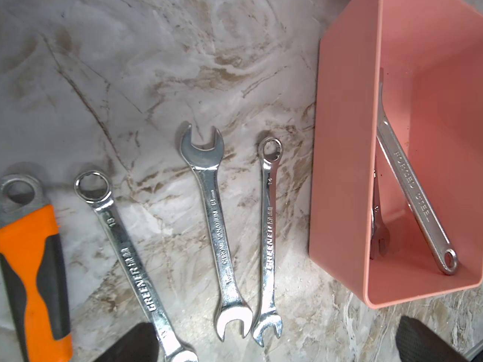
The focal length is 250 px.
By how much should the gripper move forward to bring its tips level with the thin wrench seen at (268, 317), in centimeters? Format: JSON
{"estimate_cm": 9.4}
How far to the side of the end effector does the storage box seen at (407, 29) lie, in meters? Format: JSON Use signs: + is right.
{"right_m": 0.119}
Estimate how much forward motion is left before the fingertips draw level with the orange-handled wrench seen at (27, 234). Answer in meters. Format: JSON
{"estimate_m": 0.060}
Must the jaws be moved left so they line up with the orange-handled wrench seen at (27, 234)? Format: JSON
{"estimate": true}
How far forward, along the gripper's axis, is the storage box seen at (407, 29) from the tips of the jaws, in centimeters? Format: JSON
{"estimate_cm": 20.7}
